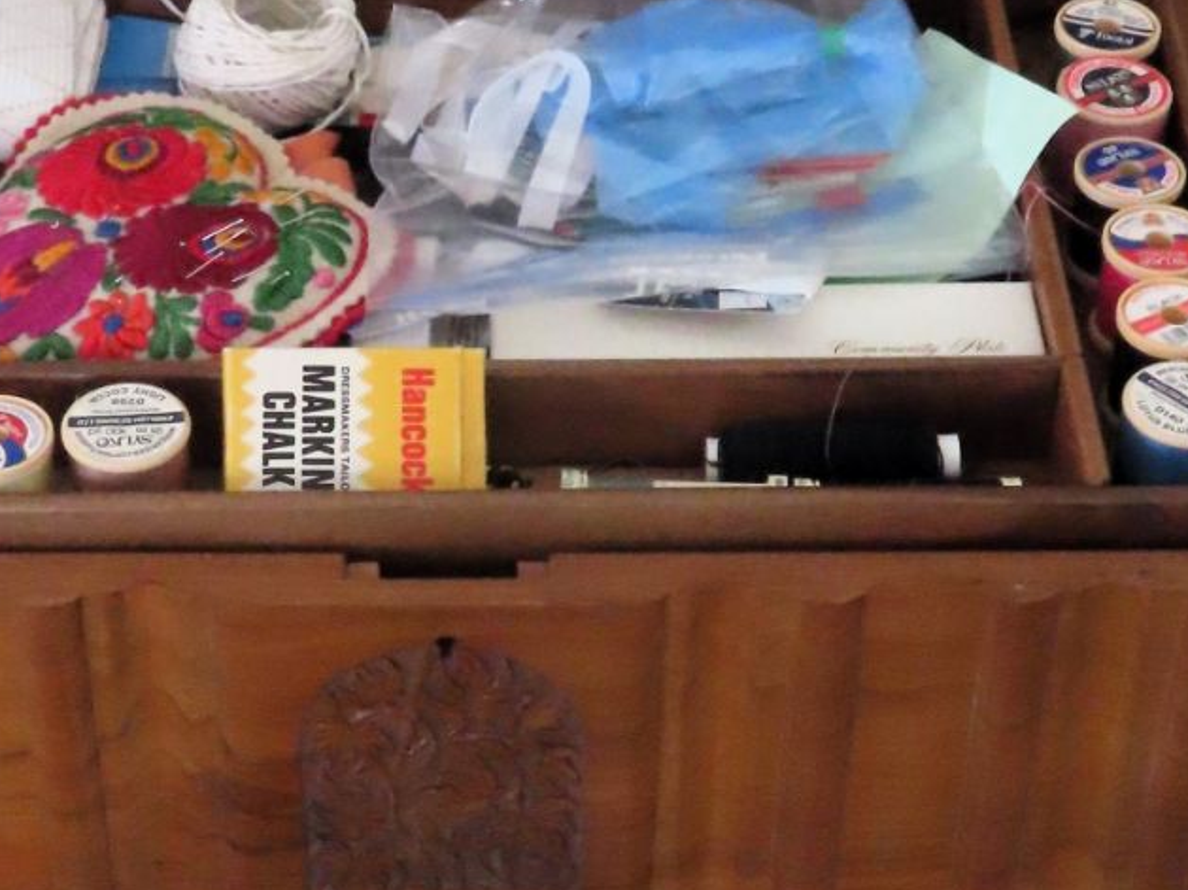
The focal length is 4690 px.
Question: How far back from the lens is the clear plastic bag near <652, 101>? Give it in m.
Answer: Looking through the camera, the clear plastic bag near <652, 101> is about 1.37 m away.

Question: Does the gap between the lens and pixel <1015, 29> exceed 0.8 m?
Answer: yes

Question: Now find how far the clear plastic bag near <652, 101> is from pixel <490, 830>. Give it in m.
Answer: The distance of pixel <490, 830> from the clear plastic bag near <652, 101> is about 0.23 m.

Question: If you stretched a string from pixel <1015, 29> straight to pixel <865, 662>, how long would it be? Give it in m.
Answer: The distance separating pixel <1015, 29> and pixel <865, 662> is roughly 0.27 m.

Question: What distance separates pixel <807, 889> from the camera? Give it in m.
Answer: Pixel <807, 889> sits 1.29 m from the camera.

Question: How far into the scene is pixel <490, 830>, counting from the camera? Give it in m.
Answer: From where the picture was taken, pixel <490, 830> is about 1.27 m away.

